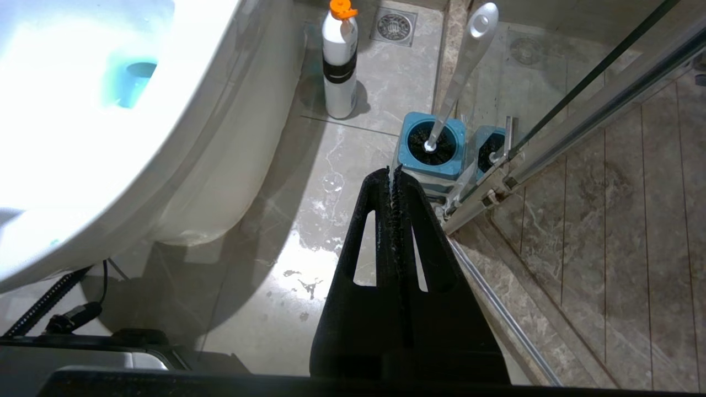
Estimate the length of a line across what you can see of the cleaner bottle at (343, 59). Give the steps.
True size ~ 5.9 cm
Endpoints: (322, 59), (357, 59)
Apparent size = 357 - 322 = 35 px
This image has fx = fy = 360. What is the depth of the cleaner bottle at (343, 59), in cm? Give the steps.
Distance from the camera = focal length * true size / apparent size = 360 * 5.9 / 35 = 60.7 cm
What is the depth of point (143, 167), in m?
0.29
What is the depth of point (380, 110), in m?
0.78
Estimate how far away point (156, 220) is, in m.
0.39
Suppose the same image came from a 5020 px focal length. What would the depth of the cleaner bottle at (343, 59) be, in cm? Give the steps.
Distance from the camera = focal length * true size / apparent size = 5020 * 5.9 / 35 = 846.2 cm
